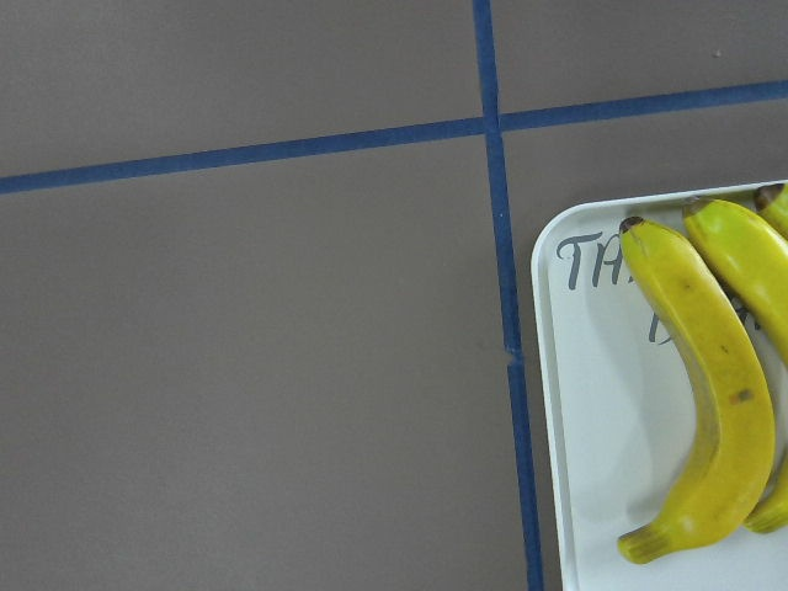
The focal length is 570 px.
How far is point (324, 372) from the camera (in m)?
0.348
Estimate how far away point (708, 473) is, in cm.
31.2
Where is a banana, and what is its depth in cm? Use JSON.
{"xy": [708, 381], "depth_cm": 30.4}
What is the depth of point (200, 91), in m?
0.338
